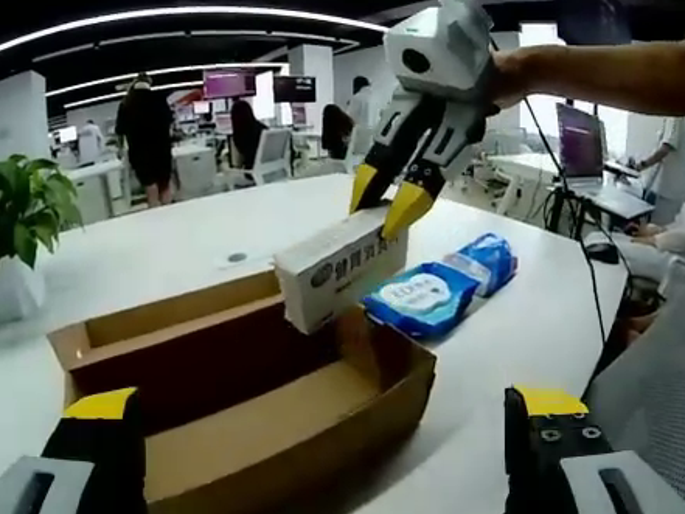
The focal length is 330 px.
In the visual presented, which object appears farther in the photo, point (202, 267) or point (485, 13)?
point (202, 267)

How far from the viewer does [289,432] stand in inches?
10.87

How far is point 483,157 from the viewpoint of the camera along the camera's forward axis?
4258 mm

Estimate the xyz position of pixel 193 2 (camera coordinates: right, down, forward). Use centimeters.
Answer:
(-191.4, -334.6, 301.4)

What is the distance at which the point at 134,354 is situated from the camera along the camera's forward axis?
0.795 feet

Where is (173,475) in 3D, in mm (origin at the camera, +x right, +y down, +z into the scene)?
(-146, 195, 213)

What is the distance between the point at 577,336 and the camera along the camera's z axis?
381mm

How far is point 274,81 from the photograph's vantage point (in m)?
3.503

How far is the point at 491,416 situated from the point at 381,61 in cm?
679.5

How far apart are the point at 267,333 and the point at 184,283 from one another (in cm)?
30.0

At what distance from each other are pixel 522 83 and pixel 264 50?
24.258 feet

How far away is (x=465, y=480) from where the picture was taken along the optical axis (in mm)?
222

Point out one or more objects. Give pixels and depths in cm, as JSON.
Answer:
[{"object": "blue packet", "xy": [443, 286], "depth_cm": 46.6}]

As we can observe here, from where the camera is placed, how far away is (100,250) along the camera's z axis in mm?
671

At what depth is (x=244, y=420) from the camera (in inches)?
11.26

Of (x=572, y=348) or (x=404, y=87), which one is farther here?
(x=572, y=348)

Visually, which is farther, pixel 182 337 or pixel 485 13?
pixel 182 337

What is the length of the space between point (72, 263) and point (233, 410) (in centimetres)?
64.8
